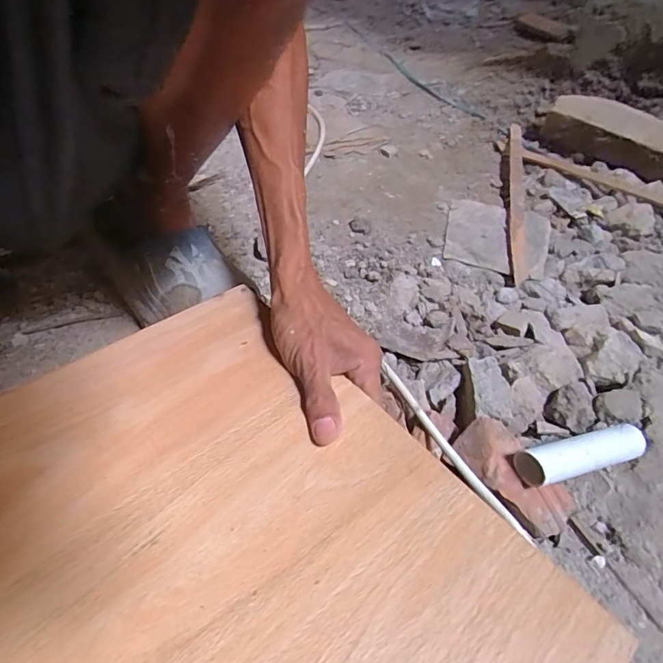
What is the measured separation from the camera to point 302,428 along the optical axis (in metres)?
0.352

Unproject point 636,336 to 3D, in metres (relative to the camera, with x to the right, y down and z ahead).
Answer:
(0.358, 0.006, 0.550)

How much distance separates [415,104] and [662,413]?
79.3 centimetres

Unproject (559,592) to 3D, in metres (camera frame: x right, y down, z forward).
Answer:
(0.139, 0.158, 0.285)

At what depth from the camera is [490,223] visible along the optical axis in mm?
702

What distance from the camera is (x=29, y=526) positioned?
28.3cm

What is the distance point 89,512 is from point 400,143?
78.6 centimetres

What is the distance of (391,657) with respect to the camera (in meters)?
0.252

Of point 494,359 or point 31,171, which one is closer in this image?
point 31,171

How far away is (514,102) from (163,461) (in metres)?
0.989

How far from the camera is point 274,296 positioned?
0.394 meters

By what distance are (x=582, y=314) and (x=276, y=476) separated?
0.462m

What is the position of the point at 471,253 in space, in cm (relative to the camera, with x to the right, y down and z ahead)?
(19.4, -10.9, 65.2)

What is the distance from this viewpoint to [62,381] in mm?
362

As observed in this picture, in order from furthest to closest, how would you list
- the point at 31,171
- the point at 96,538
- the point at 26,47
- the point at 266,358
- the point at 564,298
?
the point at 564,298, the point at 266,358, the point at 31,171, the point at 96,538, the point at 26,47

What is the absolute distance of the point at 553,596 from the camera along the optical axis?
0.283m

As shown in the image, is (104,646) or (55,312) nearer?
(104,646)

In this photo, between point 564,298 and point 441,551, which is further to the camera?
point 564,298

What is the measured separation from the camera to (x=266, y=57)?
0.263m

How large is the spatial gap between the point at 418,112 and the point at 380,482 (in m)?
0.870

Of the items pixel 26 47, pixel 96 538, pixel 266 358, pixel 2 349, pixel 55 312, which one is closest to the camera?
pixel 26 47

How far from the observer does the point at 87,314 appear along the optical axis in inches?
21.16

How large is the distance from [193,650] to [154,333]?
246 millimetres
